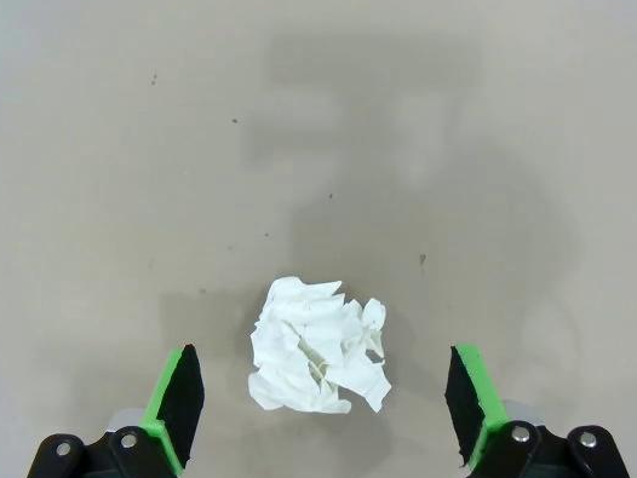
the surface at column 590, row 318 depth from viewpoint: 0.168 m
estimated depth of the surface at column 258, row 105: 0.158 m
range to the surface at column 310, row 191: 0.164 m
